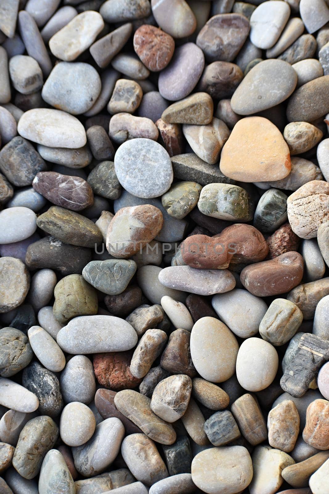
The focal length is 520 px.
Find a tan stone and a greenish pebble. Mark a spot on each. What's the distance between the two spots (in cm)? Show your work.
Tan stone: at (255, 152), depth ~ 35.5 cm
Greenish pebble: at (69, 227), depth ~ 35.5 cm
Offset across the image ~ 13.6 cm
Depth offset = 35.5 - 35.5 = 0.0 cm
Distance = sqrt(offset across the image**2 + depth offset**2) = sqrt(13.6**2 + 0.0**2) = 13.6 cm
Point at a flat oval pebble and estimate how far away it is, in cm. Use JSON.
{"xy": [96, 335], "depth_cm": 34.6}
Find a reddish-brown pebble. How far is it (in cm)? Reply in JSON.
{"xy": [273, 275], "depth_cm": 33.7}
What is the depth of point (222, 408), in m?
0.33
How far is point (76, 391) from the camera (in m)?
0.34
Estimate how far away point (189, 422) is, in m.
0.33
